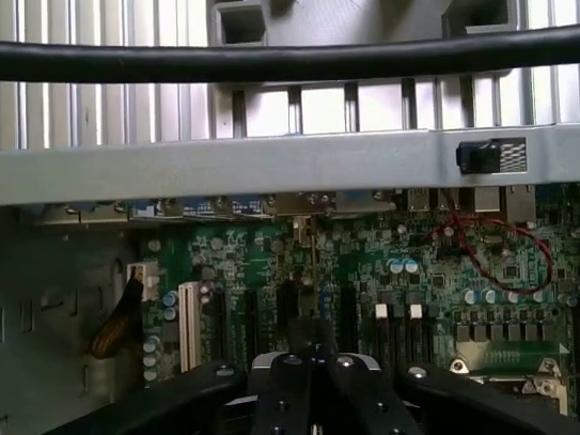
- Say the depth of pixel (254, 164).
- Roughly 121 millimetres from the viewpoint.
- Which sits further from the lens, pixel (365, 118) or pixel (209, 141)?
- pixel (365, 118)
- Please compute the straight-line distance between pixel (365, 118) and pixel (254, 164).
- It comes to 191 millimetres.
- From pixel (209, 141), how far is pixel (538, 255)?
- Roughly 236 millimetres.
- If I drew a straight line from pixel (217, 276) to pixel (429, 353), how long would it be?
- The distance is about 143 millimetres.
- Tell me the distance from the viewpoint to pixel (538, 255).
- The depth is 267 millimetres.
